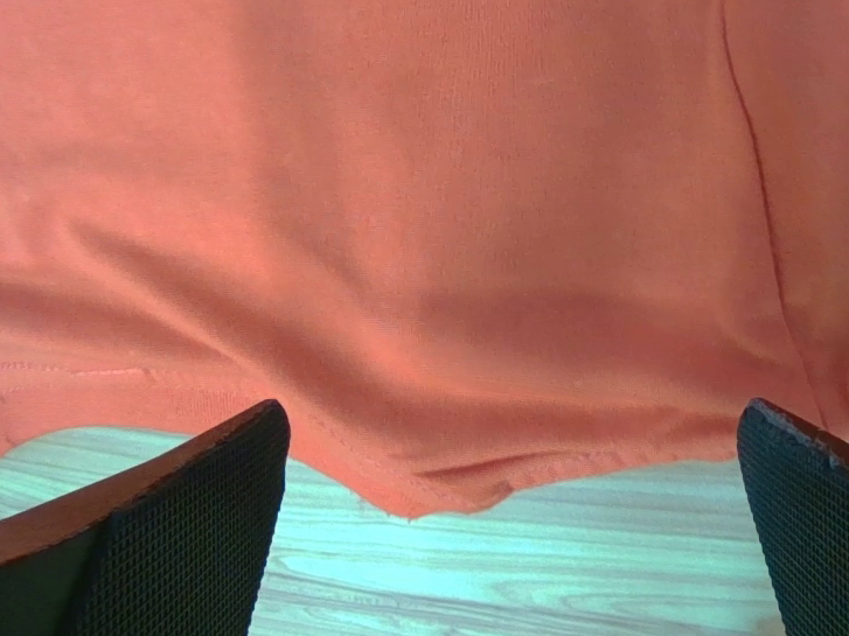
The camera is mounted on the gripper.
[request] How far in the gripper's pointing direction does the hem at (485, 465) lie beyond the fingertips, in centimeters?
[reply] 1.8 cm
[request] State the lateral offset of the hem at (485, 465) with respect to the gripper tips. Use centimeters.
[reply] left by 0.9 cm
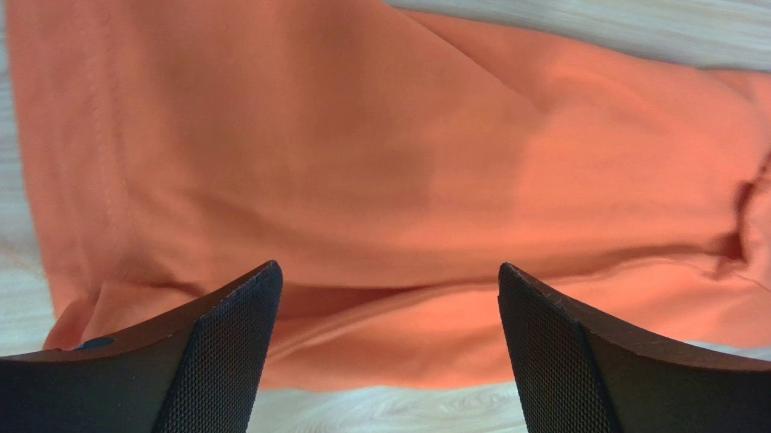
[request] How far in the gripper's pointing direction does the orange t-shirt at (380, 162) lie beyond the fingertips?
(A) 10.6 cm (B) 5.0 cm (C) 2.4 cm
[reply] B
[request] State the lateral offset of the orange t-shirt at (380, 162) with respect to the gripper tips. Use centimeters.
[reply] left by 0.4 cm
